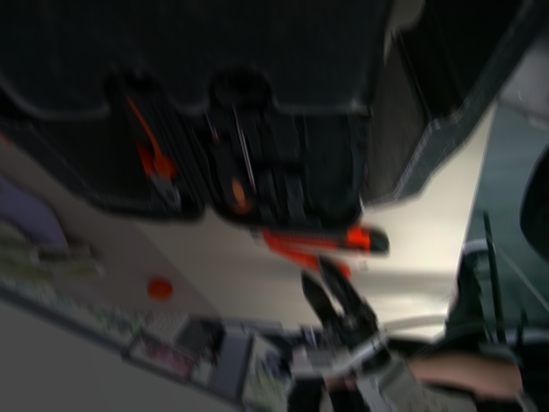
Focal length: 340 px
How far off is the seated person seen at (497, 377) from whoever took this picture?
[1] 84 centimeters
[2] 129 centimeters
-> [1] 84 centimeters
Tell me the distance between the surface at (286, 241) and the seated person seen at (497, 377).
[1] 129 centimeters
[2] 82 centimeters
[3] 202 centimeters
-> [2] 82 centimeters
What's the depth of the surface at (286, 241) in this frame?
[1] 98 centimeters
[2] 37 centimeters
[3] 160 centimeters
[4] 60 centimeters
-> [2] 37 centimeters
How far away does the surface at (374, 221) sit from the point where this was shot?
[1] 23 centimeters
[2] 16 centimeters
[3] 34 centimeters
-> [3] 34 centimeters
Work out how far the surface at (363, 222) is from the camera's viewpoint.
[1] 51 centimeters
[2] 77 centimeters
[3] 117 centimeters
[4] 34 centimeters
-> [4] 34 centimeters
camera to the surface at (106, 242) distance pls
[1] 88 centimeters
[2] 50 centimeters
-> [2] 50 centimeters
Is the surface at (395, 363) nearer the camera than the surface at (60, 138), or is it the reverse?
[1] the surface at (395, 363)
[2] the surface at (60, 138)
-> [2] the surface at (60, 138)
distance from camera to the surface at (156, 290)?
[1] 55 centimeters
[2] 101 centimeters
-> [1] 55 centimeters
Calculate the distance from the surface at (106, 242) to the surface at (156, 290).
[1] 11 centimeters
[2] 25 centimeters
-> [1] 11 centimeters
